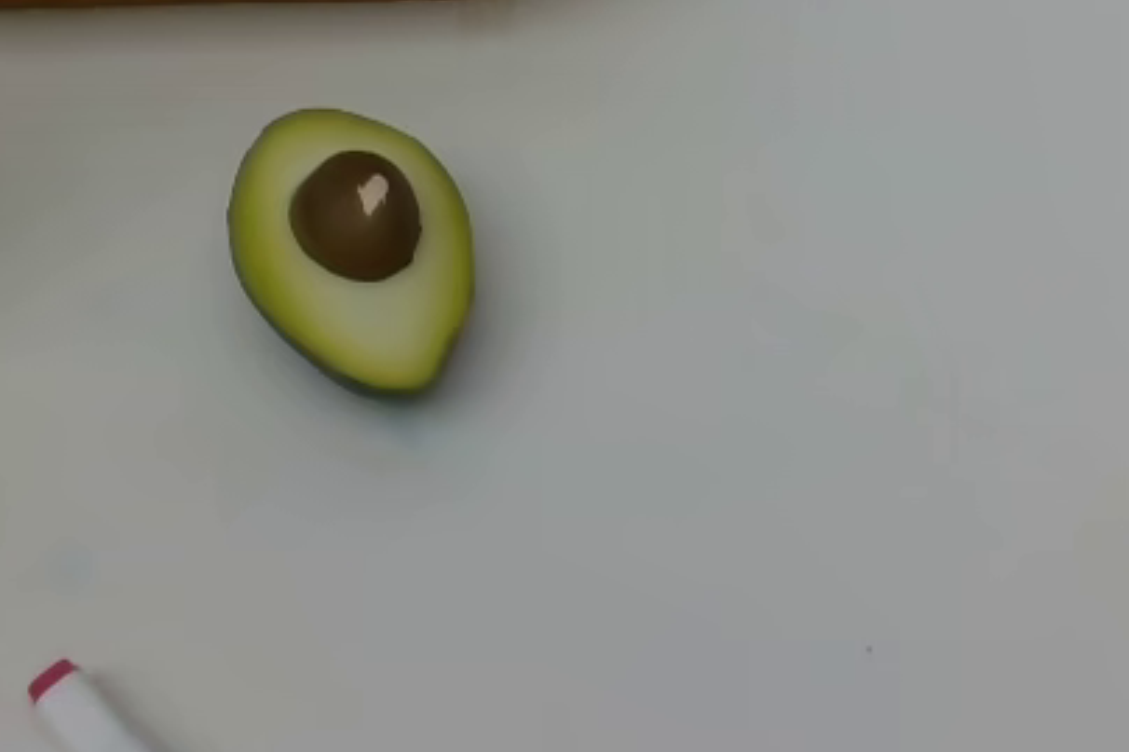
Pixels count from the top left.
Estimate the halved avocado's real width, not how big it looks in the image. (in cm) -> 7.2cm.
